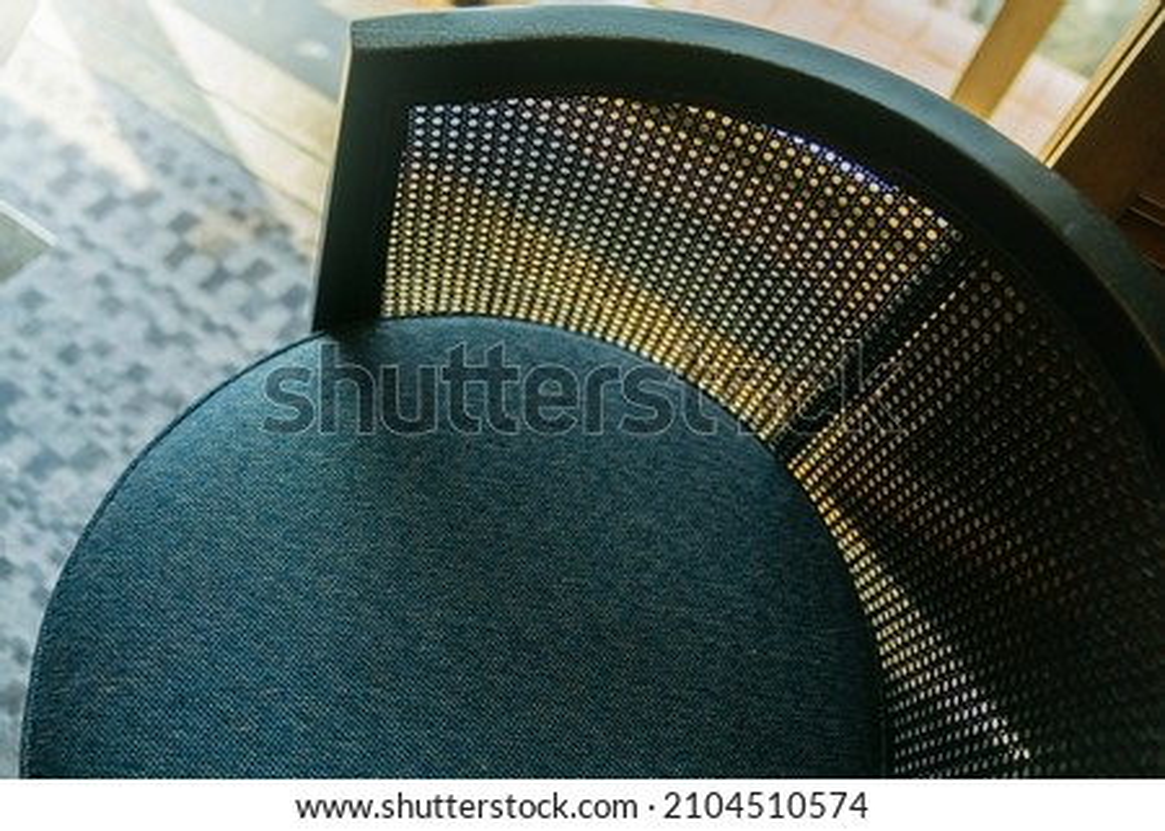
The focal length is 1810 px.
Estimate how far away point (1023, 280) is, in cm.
94.1
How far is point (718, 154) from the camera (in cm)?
102.9
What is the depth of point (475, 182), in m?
1.07
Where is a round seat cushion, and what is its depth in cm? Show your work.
Position in the image: (451, 576)
Edge pixels: (63, 576), (847, 576)
Size in the image = 847 - 63 = 784 px
Real size ≈ 46.0 cm
Depth = focal length · real size / size in the image = 1810 · 46.0 / 784 = 106.2 cm
